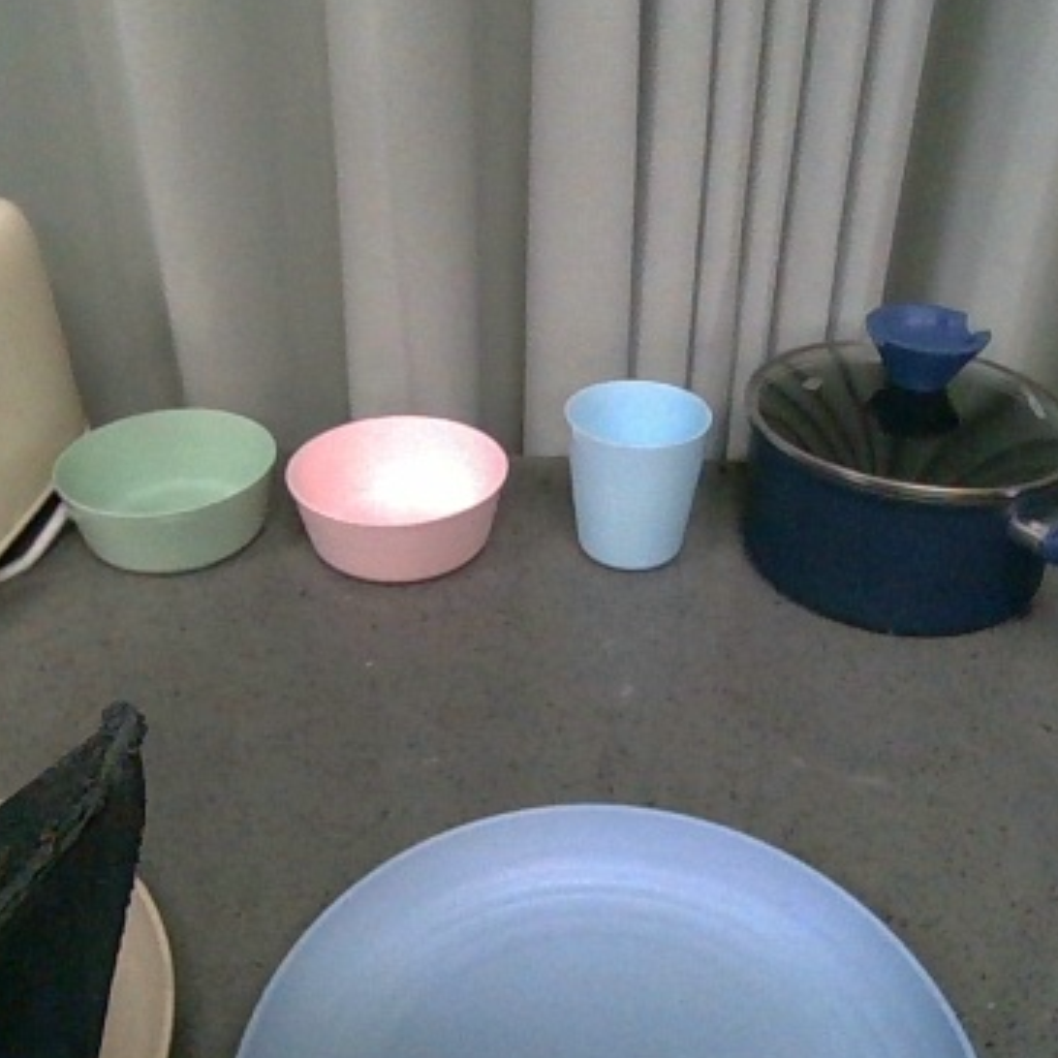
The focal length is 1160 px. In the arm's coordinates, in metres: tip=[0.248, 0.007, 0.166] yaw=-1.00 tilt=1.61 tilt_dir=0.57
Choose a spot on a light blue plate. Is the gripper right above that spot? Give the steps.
Light blue plate: pixel (594, 995)
Spot straight below the gripper: below the image
Gap right in the image ≈ 0.010 m
Gap up in the image ≈ 0.185 m
Image right, in the arm's axes = (cos(yaw), sin(yaw)) = (cos(-1.00), sin(-1.00)) = (0.540, -0.841)
Image up, in the arm's axes = (-sin(yaw), cos(yaw)) = (0.841, 0.540)
Move = gap right × image right + gap up × image up = 0.010 × (0.540, -0.841) + 0.185 × (0.841, 0.540) = (0.161, 0.091) m
Goal = tip + move = (0.248, 0.007) + (0.161, 0.091) = (0.409, 0.098) m
Length of the move = √(0.161² + 0.091²) = 0.185 m
Lined up (within 0.02 m)? 0.185 ≥ 0.02, so no
